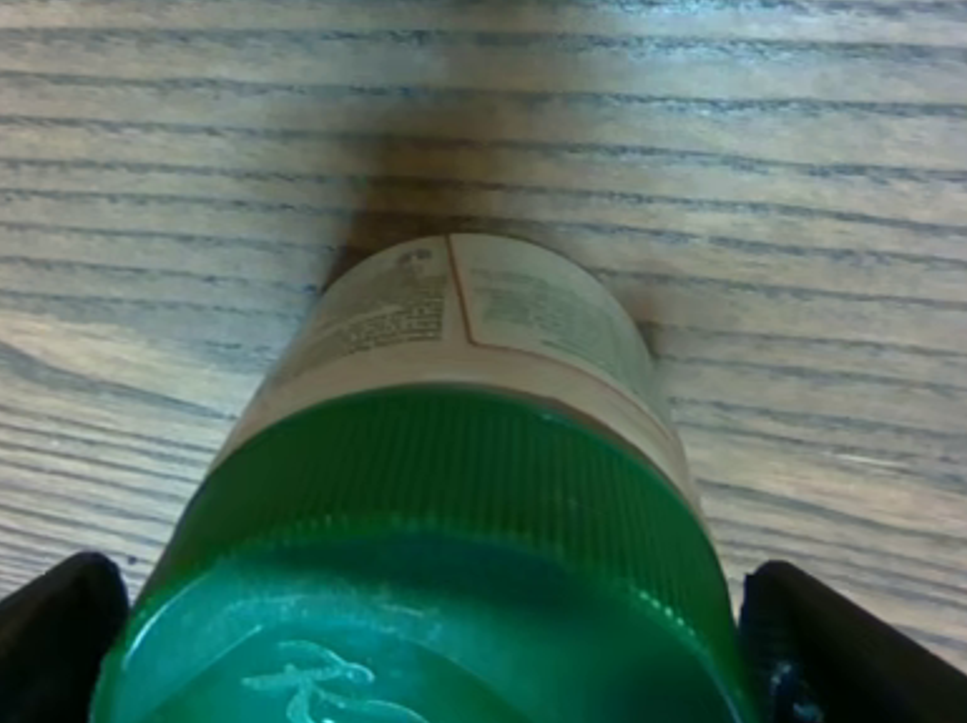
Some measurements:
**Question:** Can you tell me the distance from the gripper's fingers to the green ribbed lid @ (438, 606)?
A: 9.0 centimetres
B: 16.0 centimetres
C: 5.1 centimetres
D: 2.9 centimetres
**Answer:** D: 2.9 centimetres

